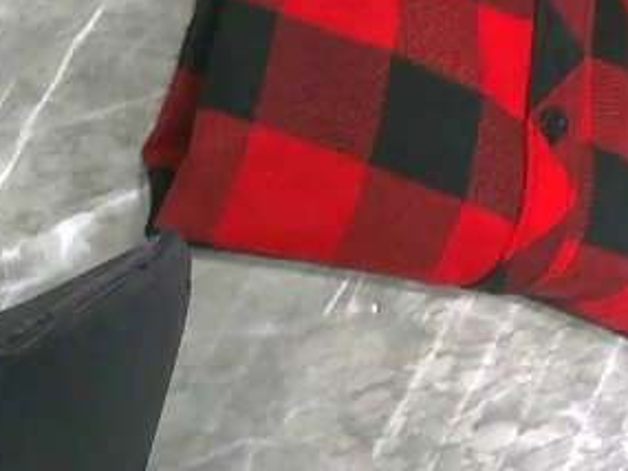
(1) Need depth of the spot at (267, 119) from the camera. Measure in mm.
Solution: The spot at (267, 119) sits 270 millimeters from the camera.
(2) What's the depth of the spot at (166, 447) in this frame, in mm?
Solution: The picture puts the spot at (166, 447) at a depth of 314 millimeters.
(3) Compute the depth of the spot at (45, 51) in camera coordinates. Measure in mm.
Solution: Relative to the camera, the spot at (45, 51) sits at a depth of 286 millimeters.
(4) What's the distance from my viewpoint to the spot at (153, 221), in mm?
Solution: In camera coordinates, the spot at (153, 221) has a depth of 302 millimeters.
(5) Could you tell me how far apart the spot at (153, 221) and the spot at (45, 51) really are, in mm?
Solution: Going straight from the spot at (153, 221) to the spot at (45, 51) covers 64 millimeters.
